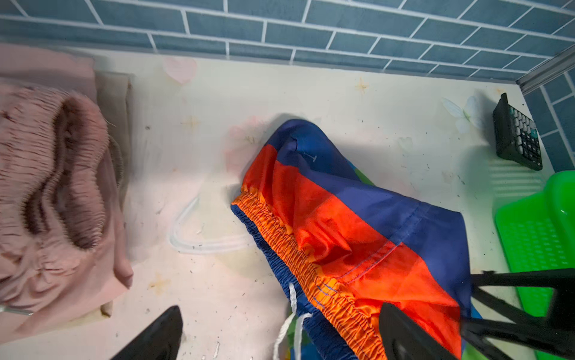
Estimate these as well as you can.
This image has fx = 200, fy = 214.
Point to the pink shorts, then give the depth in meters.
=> [46, 186], 0.187 metres
